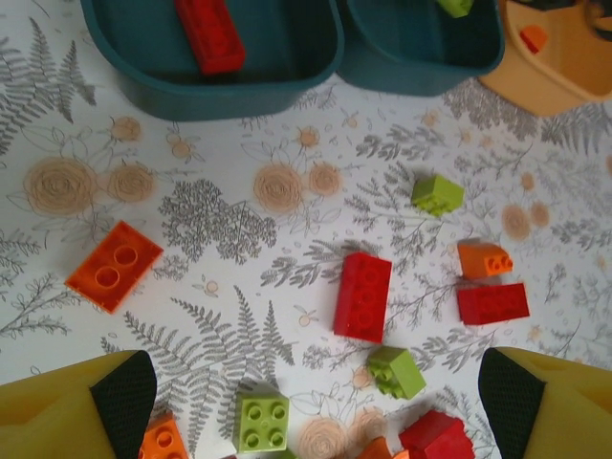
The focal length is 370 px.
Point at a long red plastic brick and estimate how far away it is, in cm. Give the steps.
Pixel: (207, 21)
Opposite edges: (189, 42), (233, 24)
Span in the image = √((233 − 189)² + (42 − 24)²) = 48 px
Physical span ≈ 3.6 cm
Depth = focal length × physical span ÷ span in the image = 370 × 3.6 ÷ 48 = 27.8 cm
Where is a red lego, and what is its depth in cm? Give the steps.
Pixel: (366, 273)
Opposite edges: (357, 337), (370, 255)
Span in the image = √((370 − 357)² + (337 − 255)²) = 83 px
Physical span ≈ 6.2 cm
Depth = focal length × physical span ÷ span in the image = 370 × 6.2 ÷ 83 = 27.6 cm
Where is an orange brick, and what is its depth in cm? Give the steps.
Pixel: (111, 272)
Opposite edges: (88, 298), (140, 234)
Span in the image = √((140 − 88)² + (298 − 234)²) = 82 px
Physical span ≈ 4.7 cm
Depth = focal length × physical span ÷ span in the image = 370 × 4.7 ÷ 82 = 21.2 cm
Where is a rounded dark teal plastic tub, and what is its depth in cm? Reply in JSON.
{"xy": [292, 38], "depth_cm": 31.5}
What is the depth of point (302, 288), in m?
0.286
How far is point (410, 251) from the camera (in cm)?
33.1
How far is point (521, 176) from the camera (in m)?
0.407
